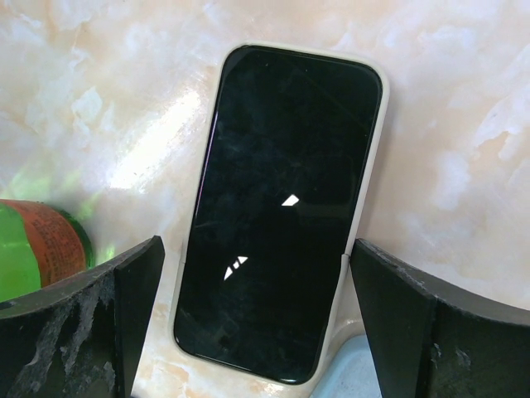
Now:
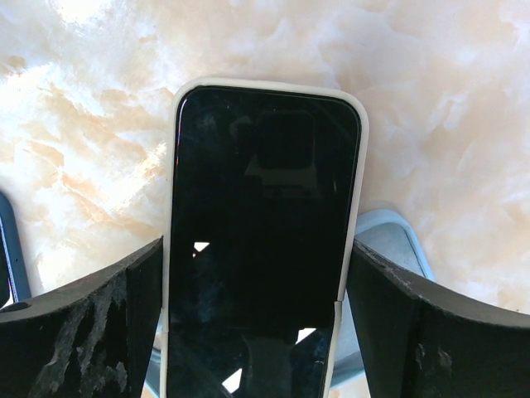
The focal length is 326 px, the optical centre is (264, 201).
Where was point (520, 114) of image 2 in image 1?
out of view
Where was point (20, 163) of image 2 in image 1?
[155, 379]
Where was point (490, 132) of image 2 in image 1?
out of view
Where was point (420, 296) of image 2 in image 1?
on the gripper
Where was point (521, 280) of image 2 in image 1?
out of view
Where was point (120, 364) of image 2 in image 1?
on the gripper
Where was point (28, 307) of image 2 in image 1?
on the gripper
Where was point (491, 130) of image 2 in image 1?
out of view
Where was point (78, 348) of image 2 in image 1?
on the gripper
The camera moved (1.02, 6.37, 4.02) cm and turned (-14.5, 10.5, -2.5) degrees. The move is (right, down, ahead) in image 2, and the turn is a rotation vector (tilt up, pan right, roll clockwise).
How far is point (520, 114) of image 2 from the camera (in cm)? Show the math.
Match in image 1: out of view, so can't triangulate
Estimated depth ≈ 13.7 cm
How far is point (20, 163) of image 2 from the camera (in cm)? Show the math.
Match in image 1: (155, 379)
Lens distortion: small
Without the rotation = (155, 379) rotated by (14.5, -10.5, 2.5) degrees = (92, 287)
Shift in y = 287 - 163 = 124 px
Pixels from centre = 287 - 201 = 86 px
Depth = (focal length × move down - pixels from centre × move ahead) / shift = (326 × 6.37 - 86 × 4.02) / 124 = (2076.62 - 345.72) / 124 = 1730.9 / 124 = 14.0 cm
